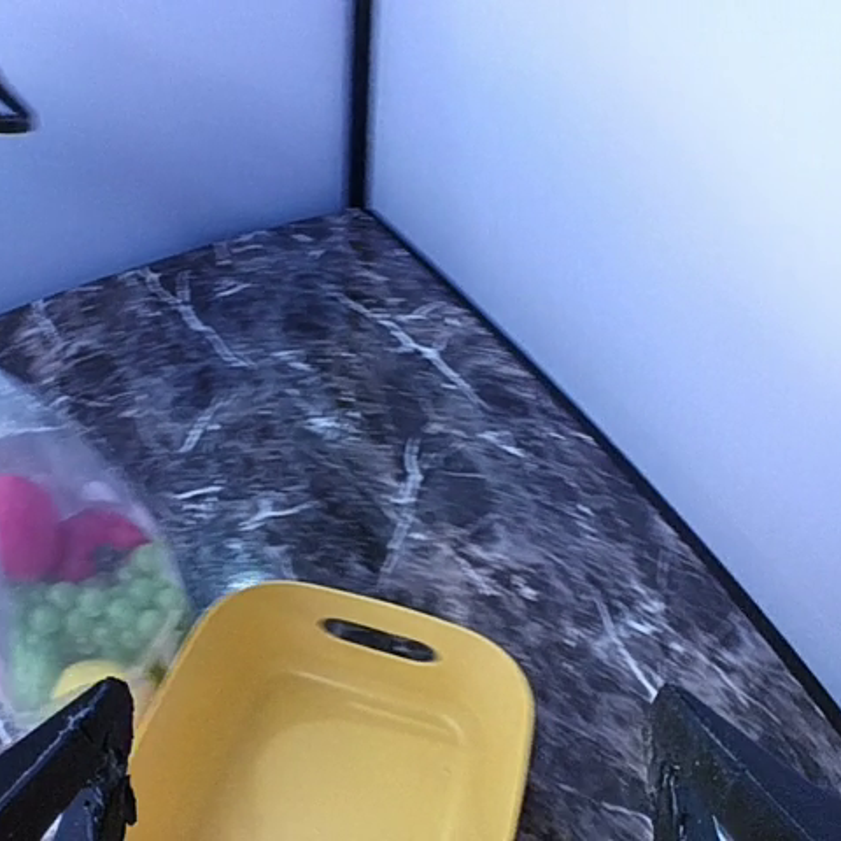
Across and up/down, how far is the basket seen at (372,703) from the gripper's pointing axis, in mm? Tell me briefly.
Move the gripper 13 mm left and 283 mm down.
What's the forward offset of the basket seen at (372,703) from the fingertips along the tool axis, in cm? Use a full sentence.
Counting only the direction the gripper points, the basket seen at (372,703) is ahead of the jaw tips by 22.4 cm.
